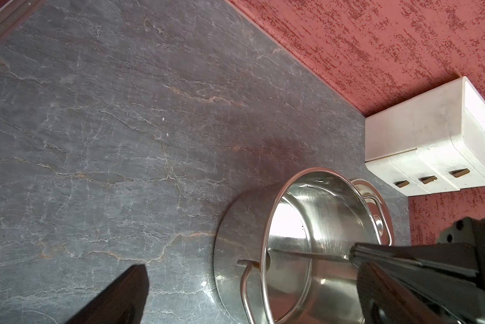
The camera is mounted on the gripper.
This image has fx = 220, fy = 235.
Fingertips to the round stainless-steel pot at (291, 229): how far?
about 42.8 centimetres
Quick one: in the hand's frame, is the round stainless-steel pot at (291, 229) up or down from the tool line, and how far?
28.9 centimetres down
